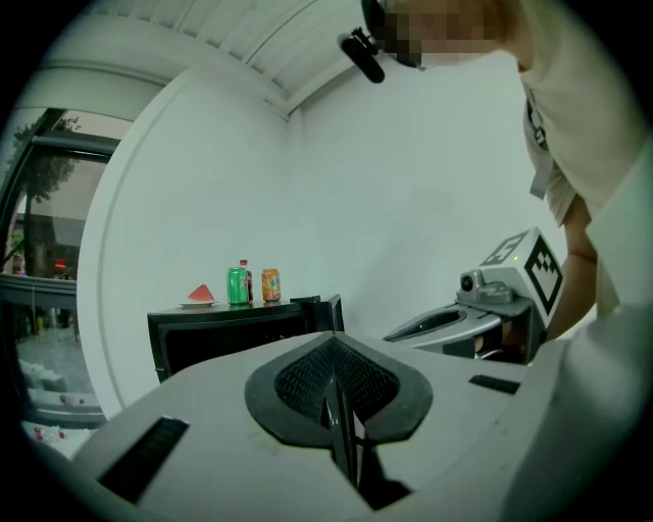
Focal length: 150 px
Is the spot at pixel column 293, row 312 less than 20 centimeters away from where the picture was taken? no
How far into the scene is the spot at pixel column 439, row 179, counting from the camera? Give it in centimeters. 52.6 centimeters
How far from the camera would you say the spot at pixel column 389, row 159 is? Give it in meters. 0.659 meters
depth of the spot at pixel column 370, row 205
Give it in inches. 27.5 inches
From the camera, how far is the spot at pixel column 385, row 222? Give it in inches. 25.7 inches
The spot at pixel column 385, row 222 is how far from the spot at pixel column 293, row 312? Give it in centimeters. 53.3 centimeters
